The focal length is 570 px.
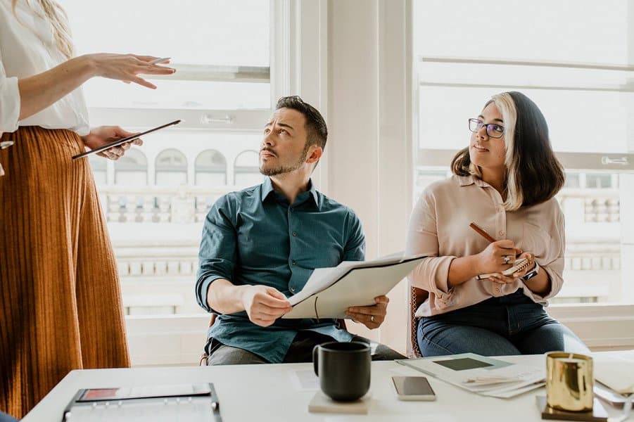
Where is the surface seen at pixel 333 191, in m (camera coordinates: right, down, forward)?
(0.07, -0.08, 2.39)

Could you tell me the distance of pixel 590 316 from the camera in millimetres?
2670

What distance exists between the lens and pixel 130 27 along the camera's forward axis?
240cm

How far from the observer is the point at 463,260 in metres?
1.88

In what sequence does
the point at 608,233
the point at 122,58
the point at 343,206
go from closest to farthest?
the point at 122,58
the point at 343,206
the point at 608,233

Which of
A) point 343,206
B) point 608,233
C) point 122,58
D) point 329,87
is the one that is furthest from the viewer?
point 608,233

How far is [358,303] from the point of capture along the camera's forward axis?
155 centimetres

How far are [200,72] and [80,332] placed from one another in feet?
4.20

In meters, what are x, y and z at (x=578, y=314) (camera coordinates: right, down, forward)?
(1.22, 0.48, 2.66)

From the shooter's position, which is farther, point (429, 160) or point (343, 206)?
point (429, 160)

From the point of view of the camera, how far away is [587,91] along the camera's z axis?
2.73 meters

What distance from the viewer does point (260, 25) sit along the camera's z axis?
8.21 feet

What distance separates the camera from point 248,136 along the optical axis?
253 centimetres

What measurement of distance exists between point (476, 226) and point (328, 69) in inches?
38.3

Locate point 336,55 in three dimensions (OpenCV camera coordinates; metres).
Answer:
(0.08, -0.66, 2.43)

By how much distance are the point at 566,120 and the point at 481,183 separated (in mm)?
922

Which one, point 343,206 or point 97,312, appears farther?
point 343,206

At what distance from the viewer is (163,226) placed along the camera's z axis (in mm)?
2535

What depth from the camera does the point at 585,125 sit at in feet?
8.95

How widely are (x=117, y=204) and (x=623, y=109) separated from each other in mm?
2422

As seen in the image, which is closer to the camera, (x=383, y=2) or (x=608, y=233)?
(x=383, y=2)

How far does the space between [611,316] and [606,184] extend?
2.48ft

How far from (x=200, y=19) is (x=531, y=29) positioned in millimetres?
1536
